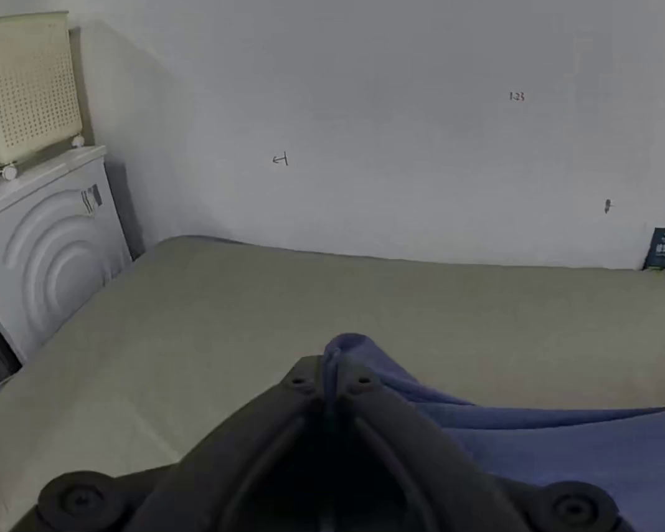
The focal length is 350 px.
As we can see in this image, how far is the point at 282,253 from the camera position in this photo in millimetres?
1050

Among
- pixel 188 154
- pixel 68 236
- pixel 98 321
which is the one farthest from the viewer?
pixel 188 154

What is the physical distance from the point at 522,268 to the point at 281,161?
0.76 meters

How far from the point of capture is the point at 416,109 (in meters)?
0.81

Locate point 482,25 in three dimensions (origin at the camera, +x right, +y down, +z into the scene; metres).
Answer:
(0.366, -0.563, 0.658)

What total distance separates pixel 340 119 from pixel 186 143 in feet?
1.65

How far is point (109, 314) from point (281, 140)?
0.66m

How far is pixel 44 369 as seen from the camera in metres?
0.61

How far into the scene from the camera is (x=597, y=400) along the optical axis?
519mm

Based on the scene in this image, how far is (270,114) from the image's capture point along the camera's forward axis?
2.956 feet

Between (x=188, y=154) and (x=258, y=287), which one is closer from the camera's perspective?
(x=258, y=287)

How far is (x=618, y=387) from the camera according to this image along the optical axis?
1.742 feet

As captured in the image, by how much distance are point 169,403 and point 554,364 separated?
2.441 ft

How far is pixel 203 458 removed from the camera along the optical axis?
6.6 cm

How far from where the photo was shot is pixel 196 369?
0.66 metres

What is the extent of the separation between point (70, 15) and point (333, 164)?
1.15m

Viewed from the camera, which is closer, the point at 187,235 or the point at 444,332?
the point at 444,332

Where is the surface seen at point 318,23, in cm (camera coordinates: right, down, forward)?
(-3.6, -60.2, 74.0)

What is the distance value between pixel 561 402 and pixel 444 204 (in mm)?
589

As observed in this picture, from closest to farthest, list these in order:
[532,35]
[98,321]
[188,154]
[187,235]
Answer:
1. [532,35]
2. [98,321]
3. [188,154]
4. [187,235]

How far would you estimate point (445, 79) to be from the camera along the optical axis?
755mm

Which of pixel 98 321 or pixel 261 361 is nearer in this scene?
pixel 261 361

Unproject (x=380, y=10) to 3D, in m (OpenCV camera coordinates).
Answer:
(0.117, -0.611, 0.693)
